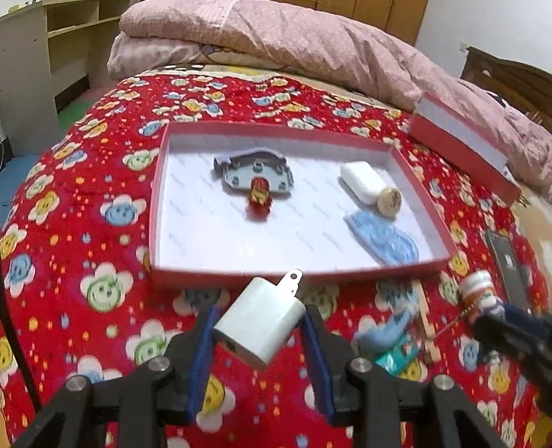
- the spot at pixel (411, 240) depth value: 257 millimeters
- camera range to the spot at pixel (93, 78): 1605 millimeters
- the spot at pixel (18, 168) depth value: 903 millimeters
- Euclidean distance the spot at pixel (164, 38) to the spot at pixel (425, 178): 728 millimeters
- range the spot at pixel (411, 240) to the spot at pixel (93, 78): 2321 millimeters
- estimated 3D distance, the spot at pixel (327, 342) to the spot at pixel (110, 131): 339 millimeters
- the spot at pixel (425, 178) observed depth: 365 millimeters
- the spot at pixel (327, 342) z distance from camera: 90 millimeters
